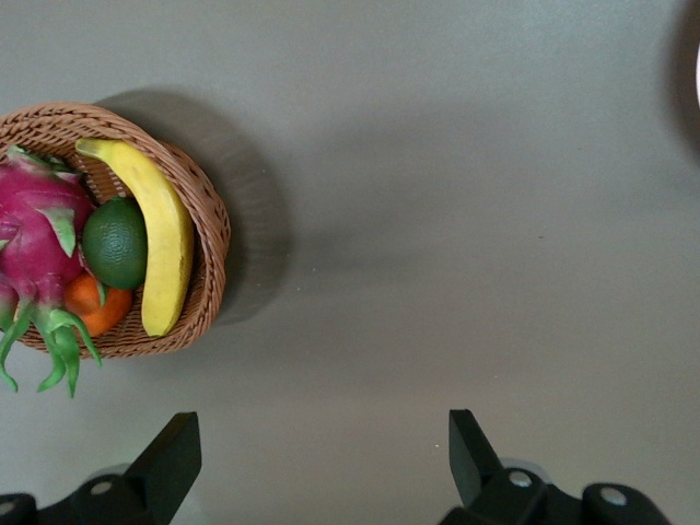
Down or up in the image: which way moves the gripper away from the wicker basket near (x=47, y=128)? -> down
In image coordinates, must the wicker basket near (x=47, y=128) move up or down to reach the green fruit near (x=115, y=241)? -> down
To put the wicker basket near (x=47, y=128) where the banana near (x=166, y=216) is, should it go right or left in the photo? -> right
